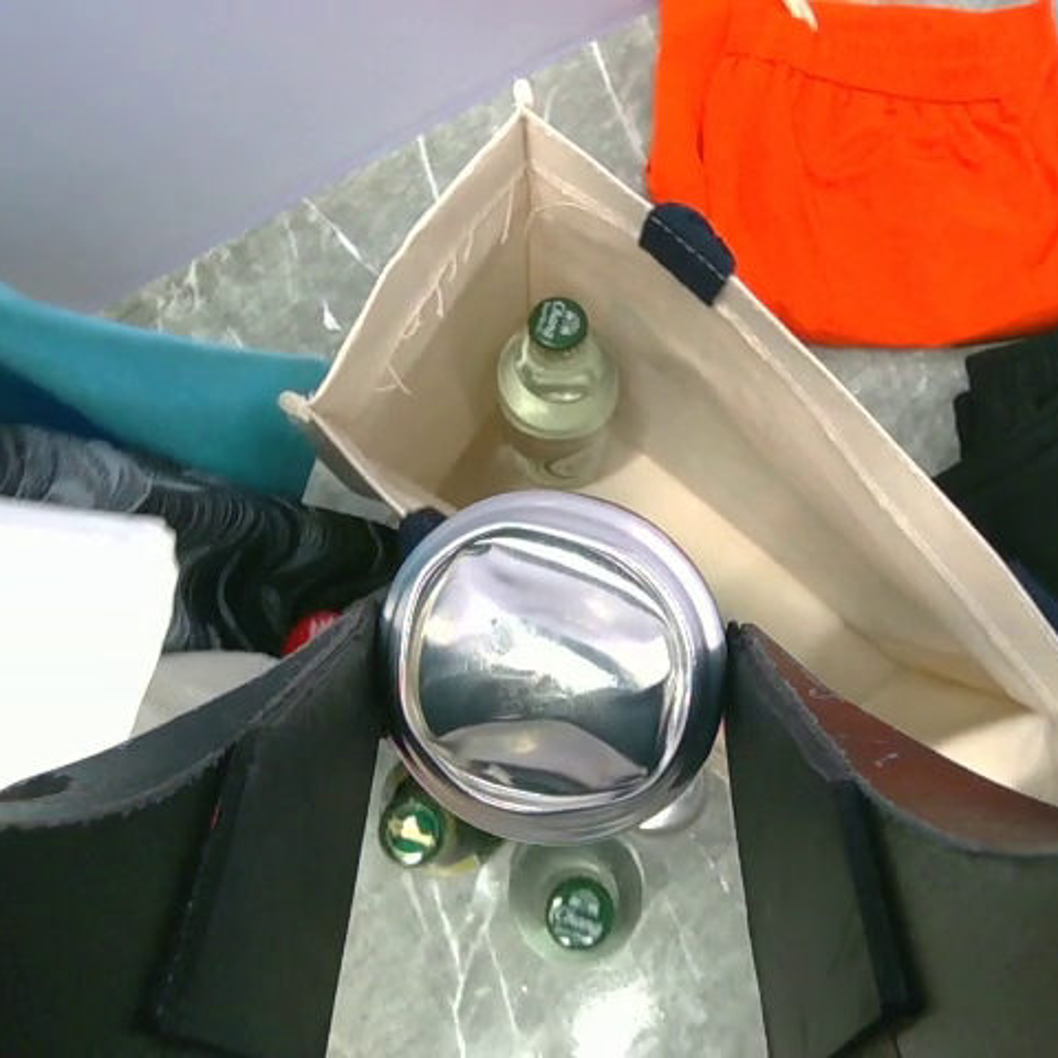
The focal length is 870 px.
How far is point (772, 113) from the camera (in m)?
0.59
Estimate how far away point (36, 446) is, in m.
0.20
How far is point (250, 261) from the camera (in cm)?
57.6
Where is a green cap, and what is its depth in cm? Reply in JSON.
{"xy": [558, 325], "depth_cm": 39.1}
